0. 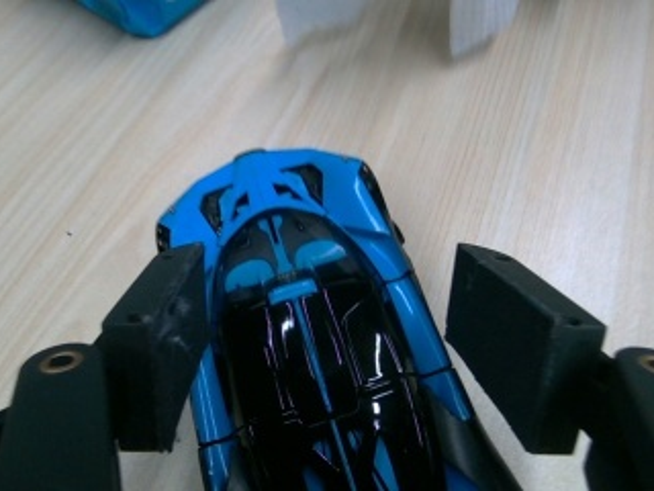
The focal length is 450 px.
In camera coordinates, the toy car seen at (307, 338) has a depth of 99 millimetres.
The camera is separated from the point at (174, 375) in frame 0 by 72 millimetres.
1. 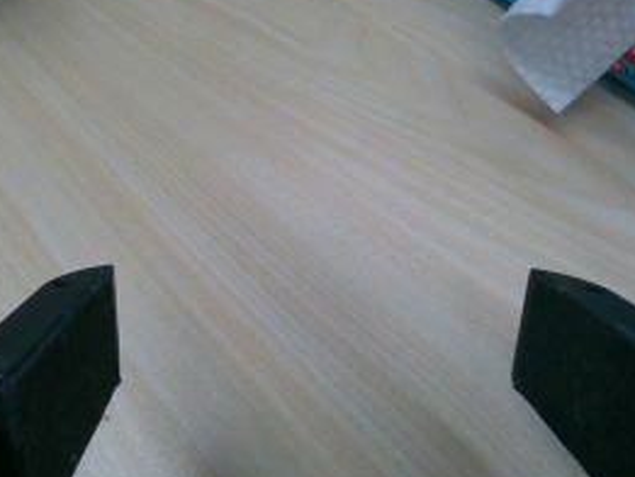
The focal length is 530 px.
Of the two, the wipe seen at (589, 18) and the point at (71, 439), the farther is the wipe seen at (589, 18).
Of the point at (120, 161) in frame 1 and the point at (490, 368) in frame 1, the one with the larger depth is the point at (120, 161) in frame 1.
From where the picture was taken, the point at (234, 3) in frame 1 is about 235 millimetres away.
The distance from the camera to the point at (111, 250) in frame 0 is 152 millimetres.
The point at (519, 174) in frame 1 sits 164 millimetres from the camera.
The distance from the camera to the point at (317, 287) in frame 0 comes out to 104 millimetres.
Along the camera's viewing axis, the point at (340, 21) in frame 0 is 194 millimetres out.
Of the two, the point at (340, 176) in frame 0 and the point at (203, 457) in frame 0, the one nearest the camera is the point at (203, 457) in frame 0.
